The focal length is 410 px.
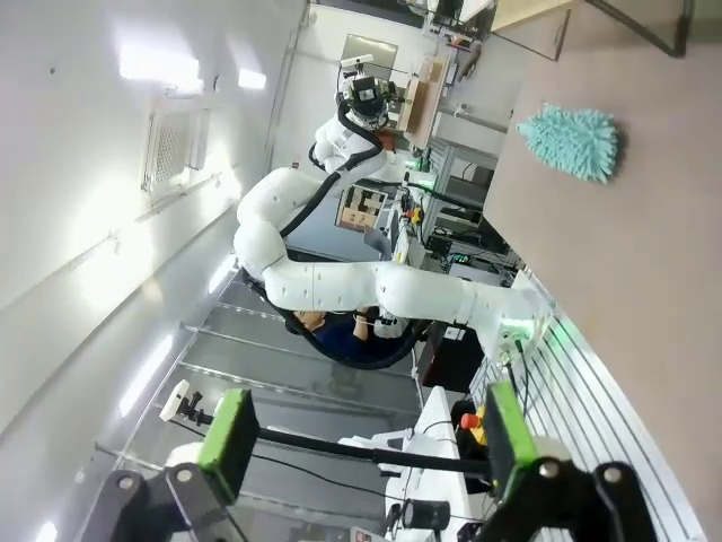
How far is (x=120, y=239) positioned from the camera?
237.8 centimetres

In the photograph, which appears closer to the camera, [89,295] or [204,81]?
[89,295]

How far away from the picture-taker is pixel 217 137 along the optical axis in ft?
12.01

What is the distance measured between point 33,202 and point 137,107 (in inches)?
40.49

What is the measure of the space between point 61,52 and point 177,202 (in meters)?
1.88

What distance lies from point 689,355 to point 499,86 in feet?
11.81

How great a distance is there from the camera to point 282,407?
401.1 cm

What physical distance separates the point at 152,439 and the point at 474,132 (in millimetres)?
4107

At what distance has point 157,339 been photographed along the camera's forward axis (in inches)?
134.96

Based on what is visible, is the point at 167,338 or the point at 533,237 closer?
the point at 533,237

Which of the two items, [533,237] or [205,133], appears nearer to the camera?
[533,237]

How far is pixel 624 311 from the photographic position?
44.3cm

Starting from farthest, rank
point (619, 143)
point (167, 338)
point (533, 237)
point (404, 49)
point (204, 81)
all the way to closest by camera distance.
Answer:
point (404, 49) > point (167, 338) > point (204, 81) > point (533, 237) > point (619, 143)

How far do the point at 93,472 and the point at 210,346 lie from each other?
206.8 cm

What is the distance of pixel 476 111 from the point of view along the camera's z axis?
12.638 ft

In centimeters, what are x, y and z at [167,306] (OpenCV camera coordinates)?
(-184.0, 26.0, 357.3)

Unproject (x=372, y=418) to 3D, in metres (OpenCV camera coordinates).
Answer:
(0.119, 1.487, 4.200)

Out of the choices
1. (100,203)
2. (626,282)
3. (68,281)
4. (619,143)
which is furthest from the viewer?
(100,203)

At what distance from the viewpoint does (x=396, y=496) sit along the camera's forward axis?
1278 mm

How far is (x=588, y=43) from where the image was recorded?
595 mm

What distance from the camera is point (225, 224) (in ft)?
15.46

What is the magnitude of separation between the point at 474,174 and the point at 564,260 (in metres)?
2.86

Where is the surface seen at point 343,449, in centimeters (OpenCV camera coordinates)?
(-2.9, 27.0, 60.8)
